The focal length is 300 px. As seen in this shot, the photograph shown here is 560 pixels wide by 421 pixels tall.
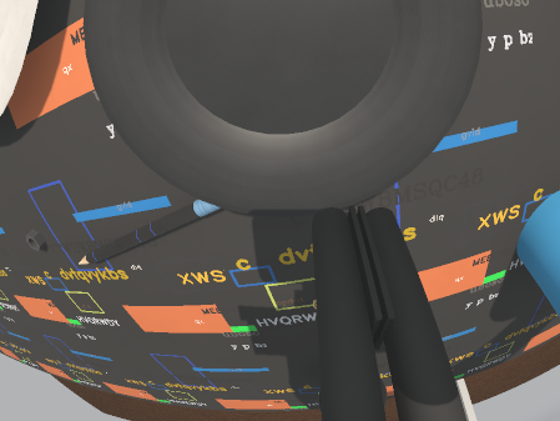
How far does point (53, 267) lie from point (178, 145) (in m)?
0.208

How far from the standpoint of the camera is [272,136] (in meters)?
0.143

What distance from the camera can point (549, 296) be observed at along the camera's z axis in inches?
5.79

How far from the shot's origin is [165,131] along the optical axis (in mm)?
137

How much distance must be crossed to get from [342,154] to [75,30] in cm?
15.8

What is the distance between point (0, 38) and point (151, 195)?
0.151 meters

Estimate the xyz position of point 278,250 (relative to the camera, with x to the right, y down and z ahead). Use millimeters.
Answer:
(-1, 25, 190)

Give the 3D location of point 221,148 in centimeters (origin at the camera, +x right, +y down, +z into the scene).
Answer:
(-2.9, -3.0, 14.3)

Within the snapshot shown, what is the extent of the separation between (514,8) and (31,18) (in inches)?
9.82

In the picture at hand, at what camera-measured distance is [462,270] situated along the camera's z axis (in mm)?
199

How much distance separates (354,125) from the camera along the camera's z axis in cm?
13.5

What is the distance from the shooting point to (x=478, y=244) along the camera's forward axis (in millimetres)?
184

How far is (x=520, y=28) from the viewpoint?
0.337ft

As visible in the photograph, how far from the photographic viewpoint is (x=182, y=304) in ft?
0.759

